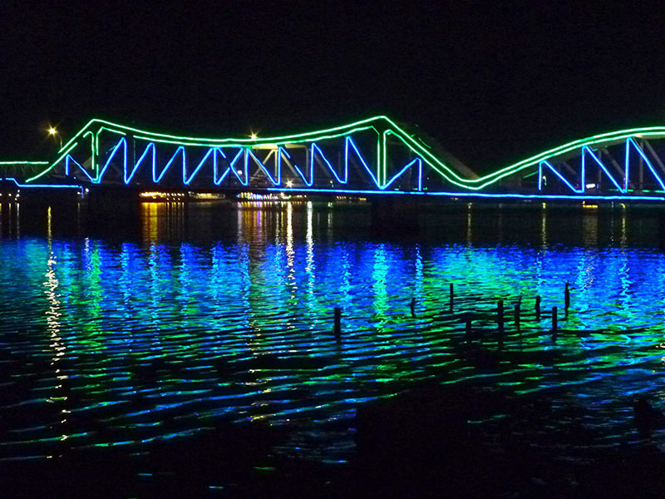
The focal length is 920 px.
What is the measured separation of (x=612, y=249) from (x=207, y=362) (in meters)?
52.8

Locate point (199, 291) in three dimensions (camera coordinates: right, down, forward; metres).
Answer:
(-5.50, 1.74, 38.28)

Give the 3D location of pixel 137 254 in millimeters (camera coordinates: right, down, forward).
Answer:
(-13020, 361, 61594)

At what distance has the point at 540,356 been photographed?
74.5ft

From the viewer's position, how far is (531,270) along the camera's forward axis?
50.0m

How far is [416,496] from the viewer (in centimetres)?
1241

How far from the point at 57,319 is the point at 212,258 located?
28470 mm

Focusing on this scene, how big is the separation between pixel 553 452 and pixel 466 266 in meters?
38.9

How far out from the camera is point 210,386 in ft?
62.8

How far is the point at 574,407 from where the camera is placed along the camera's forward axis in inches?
680

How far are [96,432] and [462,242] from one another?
6509 cm

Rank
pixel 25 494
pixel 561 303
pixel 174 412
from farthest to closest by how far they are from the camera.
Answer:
pixel 561 303
pixel 174 412
pixel 25 494

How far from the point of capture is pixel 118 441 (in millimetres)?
15016

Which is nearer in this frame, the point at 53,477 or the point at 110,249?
the point at 53,477

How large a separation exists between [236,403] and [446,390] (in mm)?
4005

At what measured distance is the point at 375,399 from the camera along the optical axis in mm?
17953

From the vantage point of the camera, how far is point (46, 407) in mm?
17281

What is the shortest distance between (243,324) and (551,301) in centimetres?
1304

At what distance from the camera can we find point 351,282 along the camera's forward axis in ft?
141

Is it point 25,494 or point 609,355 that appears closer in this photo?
point 25,494

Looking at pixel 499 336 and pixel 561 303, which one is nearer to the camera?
pixel 499 336

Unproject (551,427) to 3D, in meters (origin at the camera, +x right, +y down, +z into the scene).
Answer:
(3.74, 3.03, 15.74)

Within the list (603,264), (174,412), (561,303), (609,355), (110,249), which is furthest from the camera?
(110,249)
